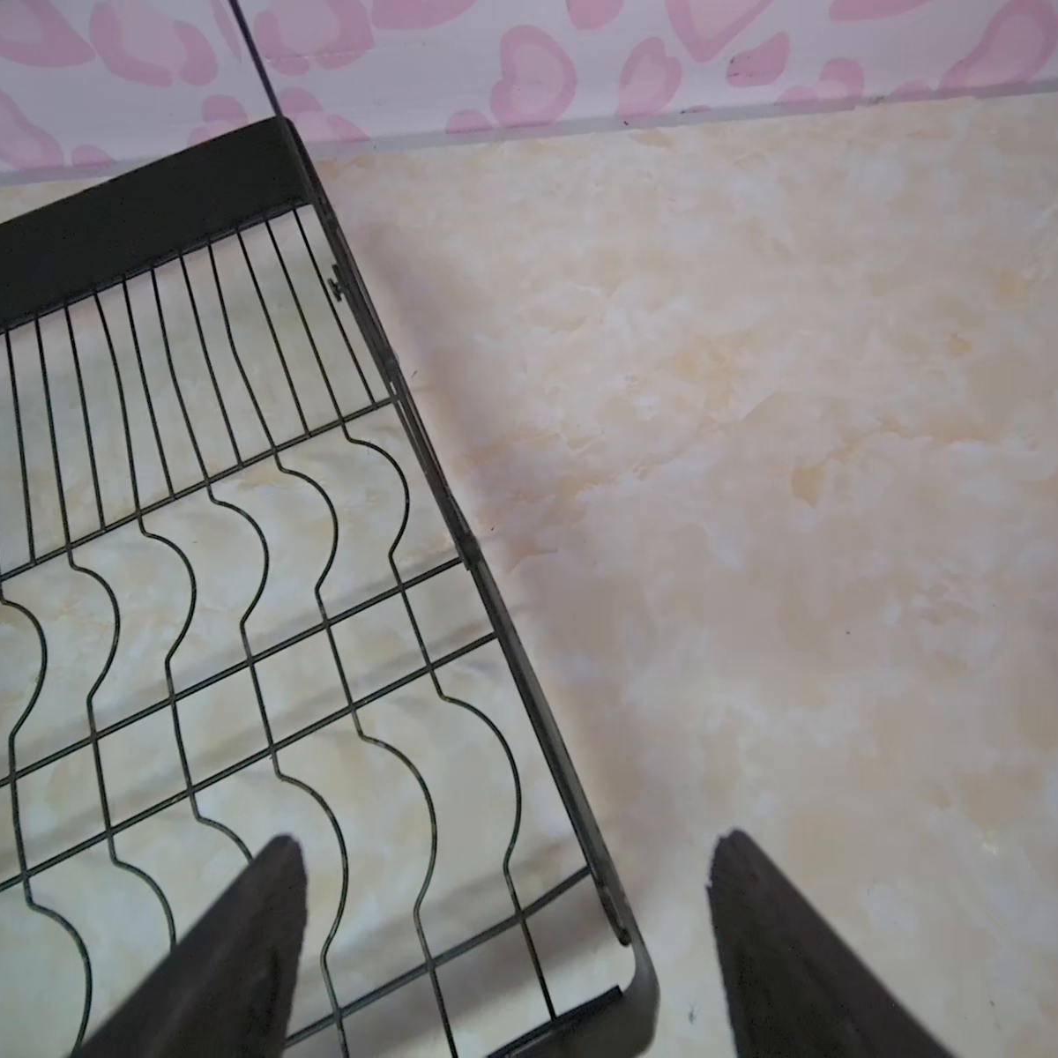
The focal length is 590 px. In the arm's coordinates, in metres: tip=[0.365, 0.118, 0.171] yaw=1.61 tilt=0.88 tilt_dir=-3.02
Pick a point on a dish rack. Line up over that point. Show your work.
Dish rack: pixel (109, 611)
Going straight down, the gripper lands at: (542, 836)
Offset right in the picture: about -0.199 m
Offset up in the picture: about 0.087 m
Picture right, in the arm's axes = (cos(yaw), sin(yaw)) = (cos(1.61), sin(1.61)) = (-0.039, 0.999)
Picture up, in the arm's axes = (-sin(yaw), cos(yaw)) = (-0.999, -0.039)
Move = offset right * picture right + offset up * picture up = -0.199 * (-0.039, 0.999) + 0.087 * (-0.999, -0.039) = (-0.079, -0.202) m
Goal = tip + move = (0.365, 0.118) + (-0.079, -0.202) = (0.286, -0.084) m
Distance to move = sqrt((-0.079)^2 + (-0.202)^2) = 0.217 m
Lined up before the move (within 0.02 m)? 0.217 >= 0.02, so no
